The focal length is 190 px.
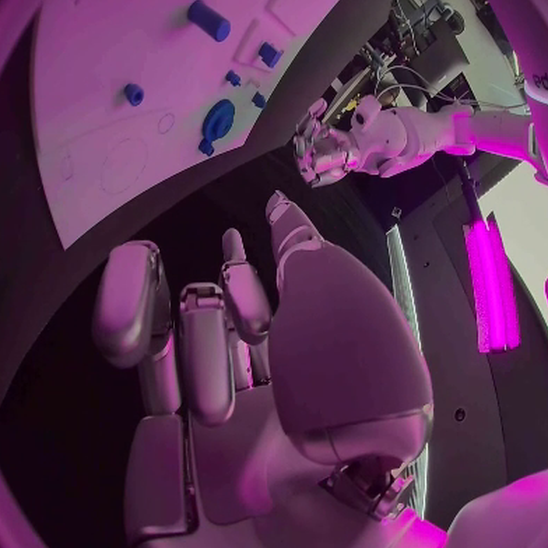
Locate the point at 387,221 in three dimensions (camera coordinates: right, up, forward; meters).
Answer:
(1.778, 0.662, 2.587)

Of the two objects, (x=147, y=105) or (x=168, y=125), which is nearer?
(x=147, y=105)

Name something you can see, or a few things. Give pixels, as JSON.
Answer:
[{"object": "board", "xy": [136, 52]}]

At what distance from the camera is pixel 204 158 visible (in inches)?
12.28

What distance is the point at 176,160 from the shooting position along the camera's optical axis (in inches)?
9.56

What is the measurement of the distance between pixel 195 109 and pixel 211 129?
4.9cm

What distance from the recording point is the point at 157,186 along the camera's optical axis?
0.25 meters

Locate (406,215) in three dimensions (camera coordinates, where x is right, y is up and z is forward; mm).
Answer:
(2050, 729, 2452)

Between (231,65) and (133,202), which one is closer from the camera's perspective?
(231,65)

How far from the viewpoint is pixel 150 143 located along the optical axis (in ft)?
0.57

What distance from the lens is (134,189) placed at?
0.655 feet

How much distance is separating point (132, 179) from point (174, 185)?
4.68 inches

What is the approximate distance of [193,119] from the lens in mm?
208

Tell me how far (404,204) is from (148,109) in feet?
10.41

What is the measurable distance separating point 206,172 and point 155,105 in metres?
0.24

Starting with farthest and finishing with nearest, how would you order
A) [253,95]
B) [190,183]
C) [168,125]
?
[190,183]
[253,95]
[168,125]

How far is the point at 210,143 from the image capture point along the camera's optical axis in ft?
0.89

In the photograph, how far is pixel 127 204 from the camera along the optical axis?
217 mm
